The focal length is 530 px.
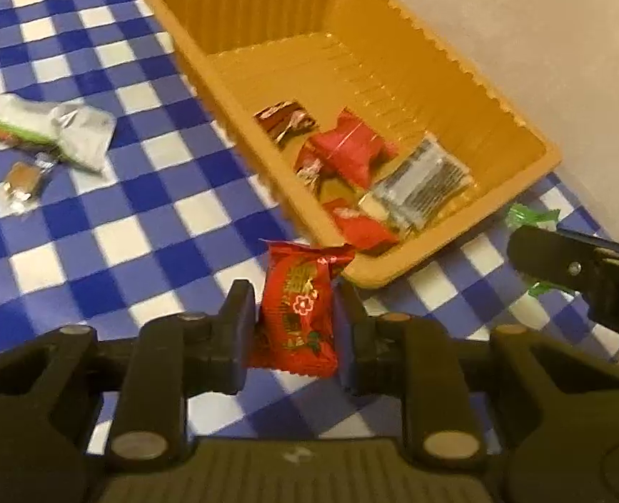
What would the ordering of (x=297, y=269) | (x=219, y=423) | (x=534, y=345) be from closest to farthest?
(x=534, y=345) < (x=297, y=269) < (x=219, y=423)

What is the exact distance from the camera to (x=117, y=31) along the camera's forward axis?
396 millimetres

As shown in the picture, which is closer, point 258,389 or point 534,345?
point 534,345

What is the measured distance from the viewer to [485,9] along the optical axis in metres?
0.43

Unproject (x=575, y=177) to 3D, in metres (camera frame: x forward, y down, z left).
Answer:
(0.429, -0.058, -0.237)

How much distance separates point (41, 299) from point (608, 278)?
0.27m

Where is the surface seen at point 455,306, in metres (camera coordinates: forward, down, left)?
(0.340, 0.038, -0.095)

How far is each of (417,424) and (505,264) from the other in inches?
12.91

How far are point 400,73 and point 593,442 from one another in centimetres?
40.7

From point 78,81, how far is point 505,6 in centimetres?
36.4

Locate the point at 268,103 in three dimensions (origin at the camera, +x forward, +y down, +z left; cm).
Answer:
(39.5, -11.3, 3.2)

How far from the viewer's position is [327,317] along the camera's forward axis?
0.15 meters

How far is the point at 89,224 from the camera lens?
0.991ft

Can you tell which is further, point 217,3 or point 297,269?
point 217,3

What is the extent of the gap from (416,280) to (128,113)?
0.757 feet

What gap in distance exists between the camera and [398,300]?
1.089ft

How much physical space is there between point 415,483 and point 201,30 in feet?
1.29

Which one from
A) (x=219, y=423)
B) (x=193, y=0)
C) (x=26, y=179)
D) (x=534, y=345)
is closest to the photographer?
(x=534, y=345)

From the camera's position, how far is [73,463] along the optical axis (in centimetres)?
5.8

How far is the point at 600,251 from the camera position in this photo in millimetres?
162

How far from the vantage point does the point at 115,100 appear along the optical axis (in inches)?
14.06

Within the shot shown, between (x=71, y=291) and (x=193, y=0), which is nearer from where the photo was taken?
(x=71, y=291)

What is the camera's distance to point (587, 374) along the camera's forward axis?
0.08m
